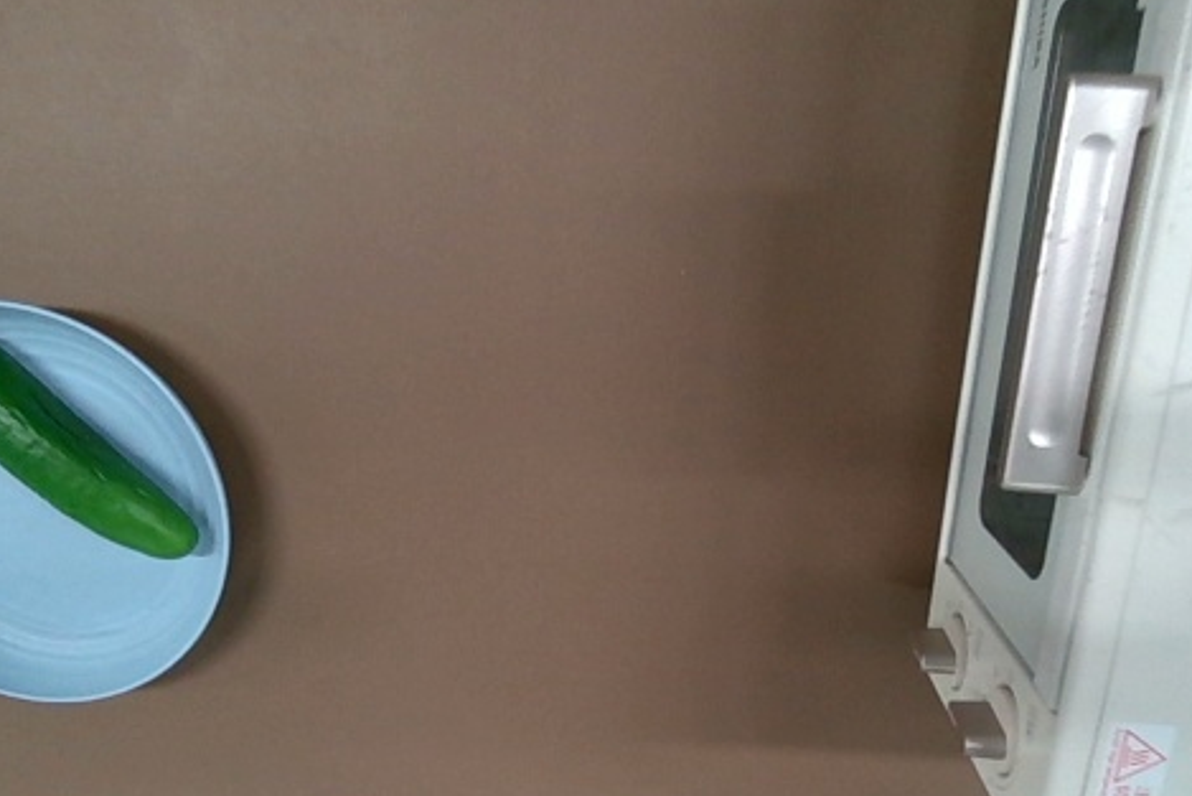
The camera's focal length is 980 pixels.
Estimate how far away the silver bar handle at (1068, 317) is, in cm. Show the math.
Actual span ≈ 13.3 cm
Opposite edges: (1036, 492), (1113, 77)
Span in pixels = √((1113 - 1036)² + (492 - 77)²) = 422 px
Depth = focal length × actual span / span in pixels = 980 × 13.3 / 422 = 30.9 cm
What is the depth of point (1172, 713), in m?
0.339
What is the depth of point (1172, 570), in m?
0.324
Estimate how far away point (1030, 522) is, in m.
0.392
